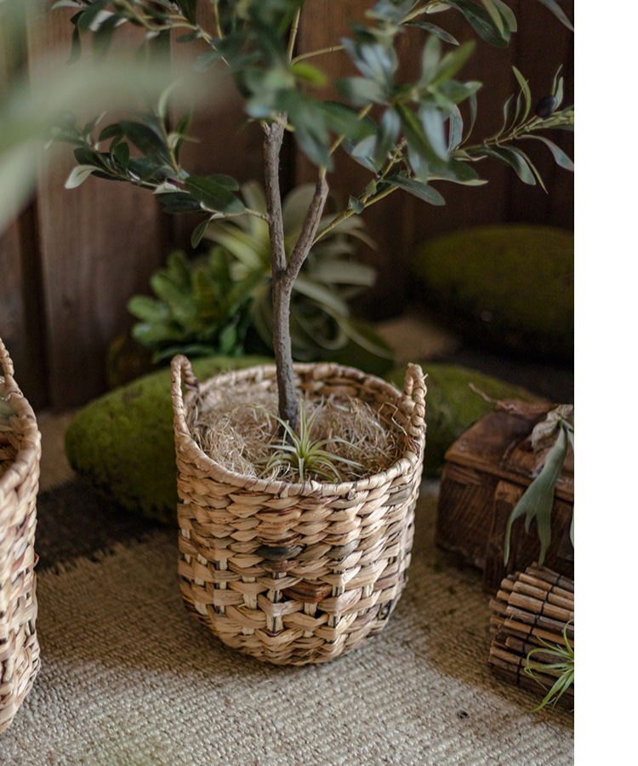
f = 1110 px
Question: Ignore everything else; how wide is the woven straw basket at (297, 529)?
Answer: 27.2 centimetres.

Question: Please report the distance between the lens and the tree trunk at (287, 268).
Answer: 128.4 centimetres.

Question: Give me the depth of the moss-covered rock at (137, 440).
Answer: 158.4 centimetres.

